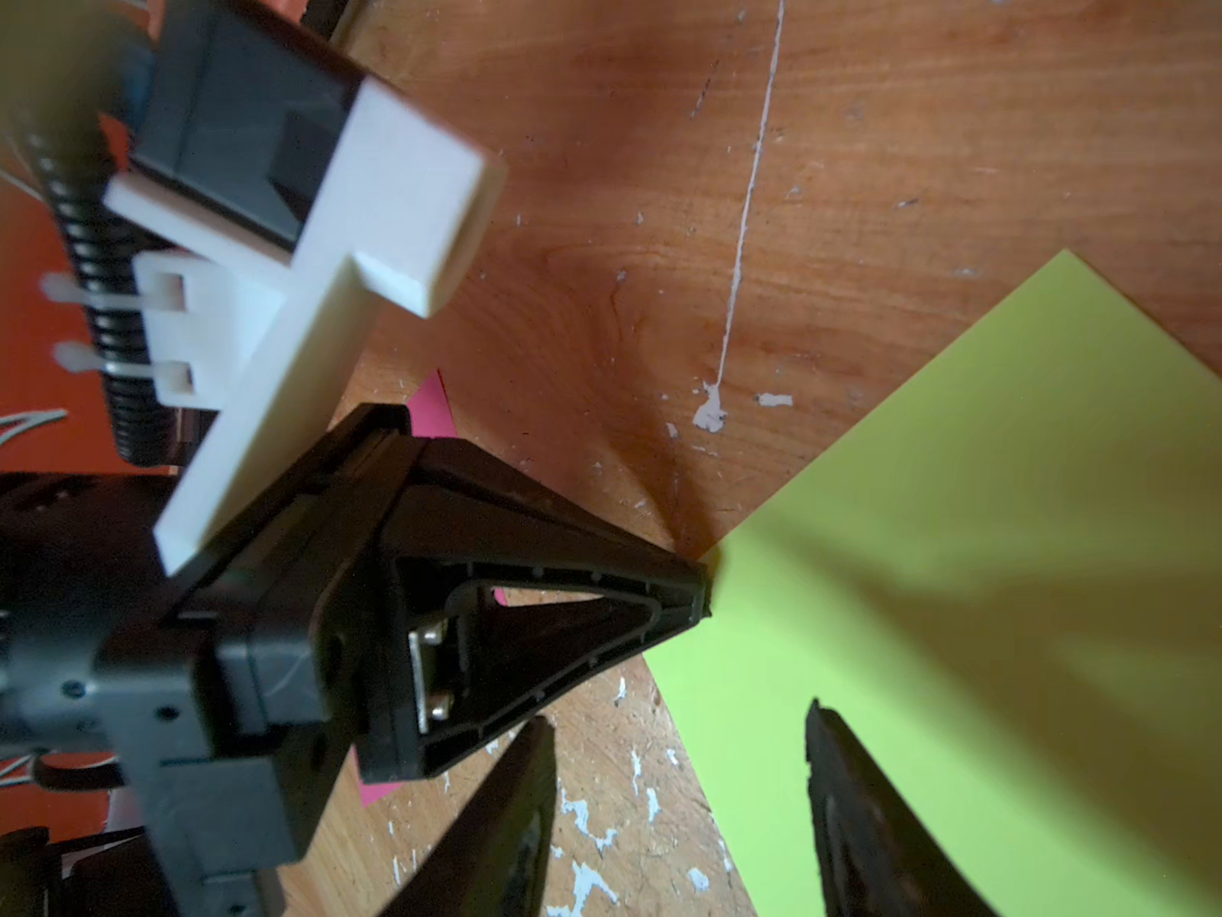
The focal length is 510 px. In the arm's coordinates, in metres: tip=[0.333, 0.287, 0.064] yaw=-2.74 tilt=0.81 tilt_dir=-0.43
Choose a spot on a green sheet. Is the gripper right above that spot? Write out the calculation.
Green sheet: at (1101, 613)
Spot straight below the gripper: (790, 675)
Error right in the picture ≈ 0.064 m
Error up in the picture ≈ 0.023 m
Picture right, in the arm's axes = (cos(yaw), sin(yaw)) = (cos(-2.74), sin(-2.74)) = (-0.920, -0.391)
Picture up, in the arm's axes = (-sin(yaw), cos(yaw)) = (0.391, -0.920)
Move = error right × picture right + error up × picture up = 0.064 × (-0.920, -0.391) + 0.023 × (0.391, -0.920) = (-0.050, -0.046) m
New position = tip + move = (0.333, 0.287) + (-0.050, -0.046) = (0.283, 0.241) m
Length of the move = √((-0.050)² + (-0.046)²) = 0.068 m
Lined up (within 0.02 m)? 0.068 ≥ 0.02, so no
